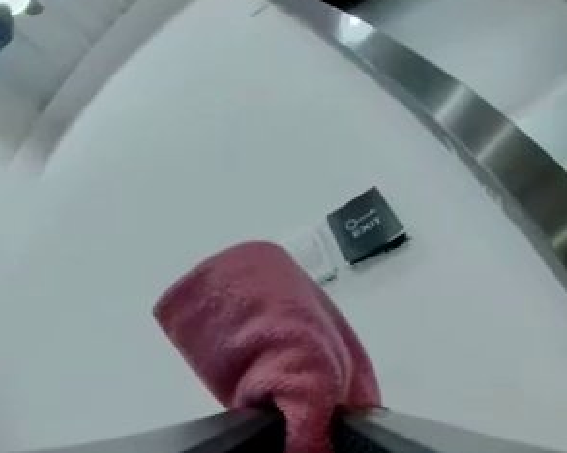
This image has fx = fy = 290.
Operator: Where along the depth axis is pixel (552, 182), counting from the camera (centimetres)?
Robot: 20.0 cm.
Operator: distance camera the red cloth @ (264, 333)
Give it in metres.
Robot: 0.100 m, roughly.
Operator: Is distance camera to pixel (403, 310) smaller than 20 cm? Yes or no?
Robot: no
